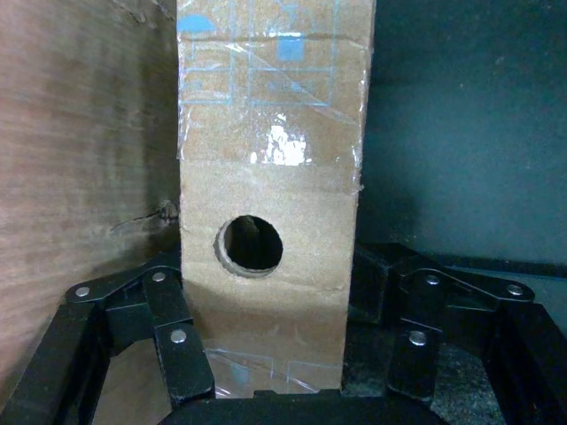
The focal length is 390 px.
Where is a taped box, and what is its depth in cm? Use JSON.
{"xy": [275, 53], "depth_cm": 10.3}
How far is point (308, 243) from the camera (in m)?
0.112
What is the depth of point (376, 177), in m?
0.181
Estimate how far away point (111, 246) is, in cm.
13.6
